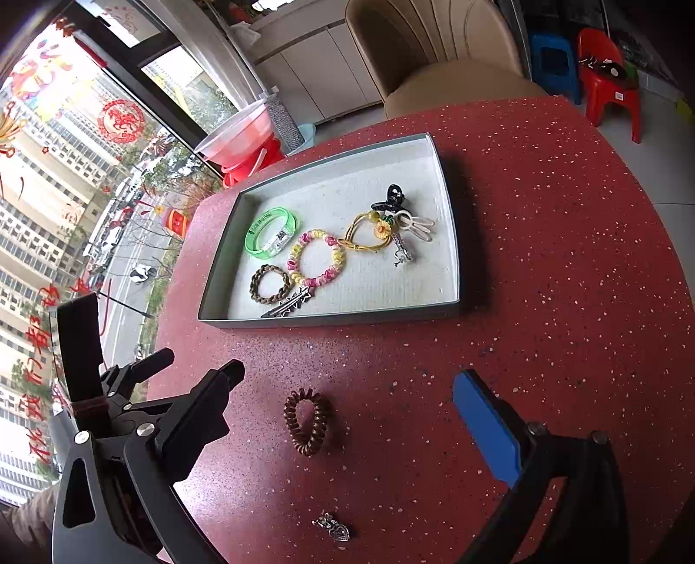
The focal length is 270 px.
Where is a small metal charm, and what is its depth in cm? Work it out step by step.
Pixel: (402, 255)
Endpoints: (394, 232), (404, 263)
Size in the image = √((404 − 394)² + (263 − 232)²) = 33 px
Physical size ≈ 3.1 cm
Distance = focal length × physical size ÷ size in the image = 270 × 3.1 ÷ 33 = 25.4 cm
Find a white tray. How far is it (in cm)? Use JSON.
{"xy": [334, 188], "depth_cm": 32.6}
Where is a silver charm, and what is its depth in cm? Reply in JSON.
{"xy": [302, 294], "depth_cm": 27.2}
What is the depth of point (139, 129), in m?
0.751
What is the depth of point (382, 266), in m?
0.251
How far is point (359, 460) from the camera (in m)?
0.190
